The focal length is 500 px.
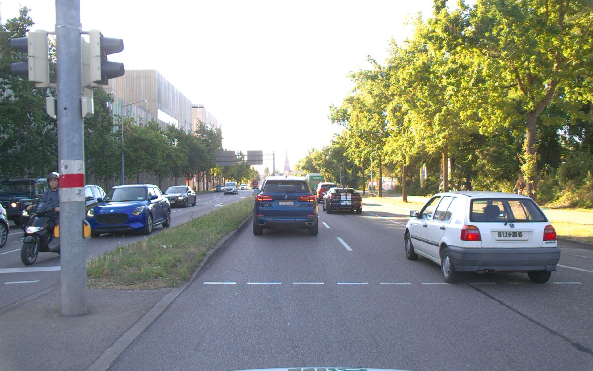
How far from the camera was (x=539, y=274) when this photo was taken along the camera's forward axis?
23.2 ft

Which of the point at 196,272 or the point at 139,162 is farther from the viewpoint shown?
the point at 139,162

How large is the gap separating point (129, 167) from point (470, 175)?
117ft

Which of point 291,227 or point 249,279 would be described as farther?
point 291,227

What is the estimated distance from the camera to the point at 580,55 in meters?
16.1

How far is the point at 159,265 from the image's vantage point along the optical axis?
8.37m

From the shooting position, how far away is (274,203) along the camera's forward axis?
45.8 feet

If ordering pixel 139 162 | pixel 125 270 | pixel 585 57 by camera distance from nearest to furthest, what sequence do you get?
pixel 125 270 → pixel 585 57 → pixel 139 162

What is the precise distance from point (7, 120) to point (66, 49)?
89.5 feet

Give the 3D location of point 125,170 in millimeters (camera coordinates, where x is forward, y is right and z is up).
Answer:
(54260, -19153, 1210)

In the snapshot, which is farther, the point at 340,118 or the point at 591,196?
the point at 340,118

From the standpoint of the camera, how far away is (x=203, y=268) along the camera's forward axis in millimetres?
8797

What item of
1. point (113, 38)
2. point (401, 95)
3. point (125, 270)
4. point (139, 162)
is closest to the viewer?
point (113, 38)

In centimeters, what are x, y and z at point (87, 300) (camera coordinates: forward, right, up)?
(576, -247, -129)

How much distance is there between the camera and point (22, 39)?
5.24m

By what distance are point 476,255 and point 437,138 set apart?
1925cm

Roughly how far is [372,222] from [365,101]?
18.7 m

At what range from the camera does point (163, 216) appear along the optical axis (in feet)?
54.6

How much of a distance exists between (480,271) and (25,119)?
31195mm

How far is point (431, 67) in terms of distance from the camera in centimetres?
2124

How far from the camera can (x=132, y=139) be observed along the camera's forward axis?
55.2 m

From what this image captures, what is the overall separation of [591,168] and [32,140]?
38194 millimetres

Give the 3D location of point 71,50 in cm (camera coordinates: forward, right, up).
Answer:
(571, -263, 144)
